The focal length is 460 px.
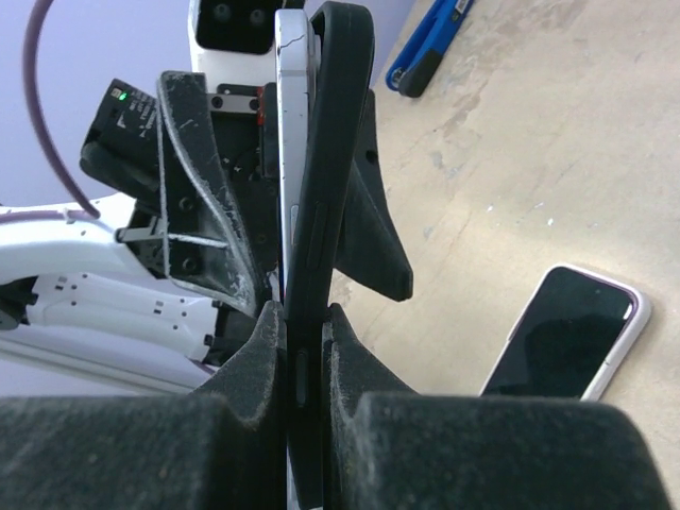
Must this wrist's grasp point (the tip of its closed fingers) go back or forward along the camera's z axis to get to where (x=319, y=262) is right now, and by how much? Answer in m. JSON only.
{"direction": "back", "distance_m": 0.035}

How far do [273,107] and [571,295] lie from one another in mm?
232

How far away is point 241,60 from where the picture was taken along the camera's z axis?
0.805ft

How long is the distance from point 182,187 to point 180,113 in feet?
0.114

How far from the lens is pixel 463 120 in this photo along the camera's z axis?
20.67 inches

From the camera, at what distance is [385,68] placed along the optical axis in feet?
2.540

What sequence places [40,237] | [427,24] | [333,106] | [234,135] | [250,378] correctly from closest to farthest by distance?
1. [250,378]
2. [333,106]
3. [234,135]
4. [40,237]
5. [427,24]

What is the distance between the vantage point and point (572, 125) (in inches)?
15.40

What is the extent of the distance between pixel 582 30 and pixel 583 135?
11.3 cm

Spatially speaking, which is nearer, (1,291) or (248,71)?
(248,71)

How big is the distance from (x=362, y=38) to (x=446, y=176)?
429 millimetres

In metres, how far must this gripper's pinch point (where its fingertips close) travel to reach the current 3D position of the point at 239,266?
0.047

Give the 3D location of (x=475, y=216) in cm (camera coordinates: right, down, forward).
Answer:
(12.9, -3.7, 45.2)

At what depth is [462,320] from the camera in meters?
0.417

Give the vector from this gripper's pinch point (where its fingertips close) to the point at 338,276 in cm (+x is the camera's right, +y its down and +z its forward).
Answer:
(0.8, 1.3, 50.0)

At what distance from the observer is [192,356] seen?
51.9 centimetres

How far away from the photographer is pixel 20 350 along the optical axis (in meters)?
0.747

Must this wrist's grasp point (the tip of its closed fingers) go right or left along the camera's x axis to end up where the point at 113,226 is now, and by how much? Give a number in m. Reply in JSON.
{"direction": "left", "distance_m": 0.170}

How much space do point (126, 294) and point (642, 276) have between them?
468 millimetres

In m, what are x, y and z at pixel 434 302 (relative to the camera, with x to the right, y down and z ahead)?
(0.092, 0.047, 0.460)

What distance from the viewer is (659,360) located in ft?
0.897

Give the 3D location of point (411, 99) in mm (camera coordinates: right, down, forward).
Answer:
(98, -216, 651)

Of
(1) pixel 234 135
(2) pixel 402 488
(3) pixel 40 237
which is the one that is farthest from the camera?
(3) pixel 40 237

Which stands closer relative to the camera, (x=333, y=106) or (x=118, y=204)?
(x=333, y=106)

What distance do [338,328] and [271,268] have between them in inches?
5.59

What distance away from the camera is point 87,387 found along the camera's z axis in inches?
34.07

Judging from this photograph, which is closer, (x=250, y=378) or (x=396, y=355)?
(x=250, y=378)
